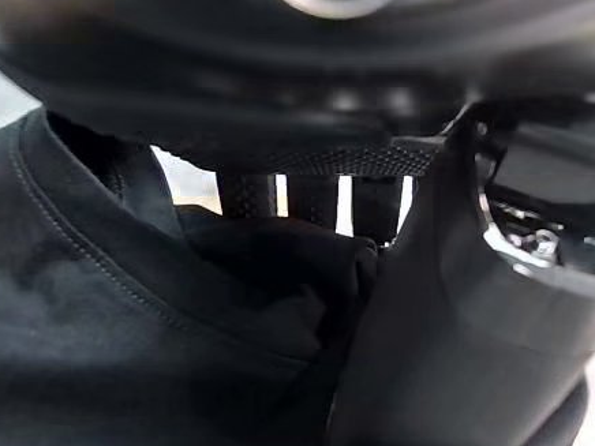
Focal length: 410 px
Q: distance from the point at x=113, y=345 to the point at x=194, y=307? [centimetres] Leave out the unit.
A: 2.1
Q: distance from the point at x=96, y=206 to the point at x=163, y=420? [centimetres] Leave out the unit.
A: 5.6
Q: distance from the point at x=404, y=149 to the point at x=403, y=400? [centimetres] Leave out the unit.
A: 5.0
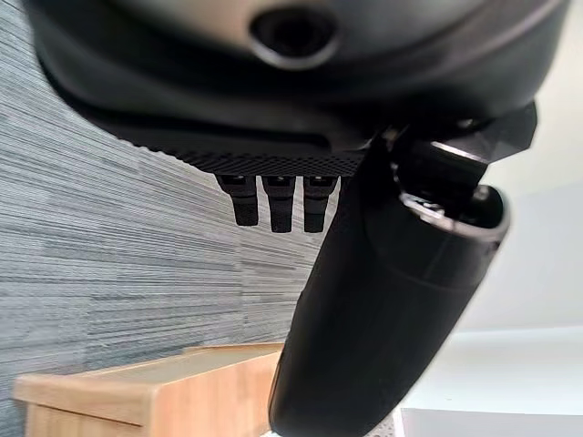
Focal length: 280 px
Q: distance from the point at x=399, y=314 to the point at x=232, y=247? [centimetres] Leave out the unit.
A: 99.3
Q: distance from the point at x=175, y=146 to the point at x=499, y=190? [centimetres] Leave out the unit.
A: 7.8
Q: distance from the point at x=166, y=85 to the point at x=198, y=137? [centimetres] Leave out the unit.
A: 1.5
